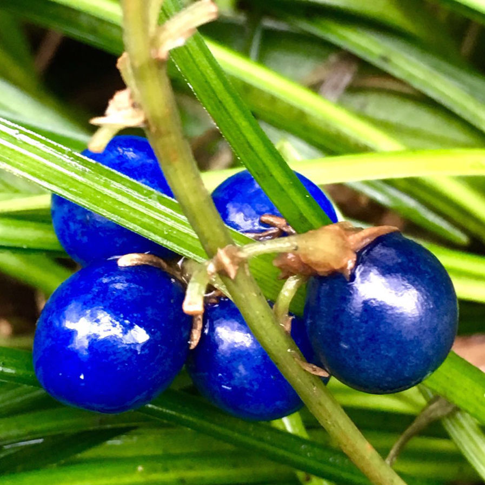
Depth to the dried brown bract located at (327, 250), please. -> 4.1 centimeters
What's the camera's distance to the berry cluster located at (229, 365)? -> 4.6 centimeters
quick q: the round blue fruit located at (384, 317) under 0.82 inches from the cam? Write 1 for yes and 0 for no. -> 0
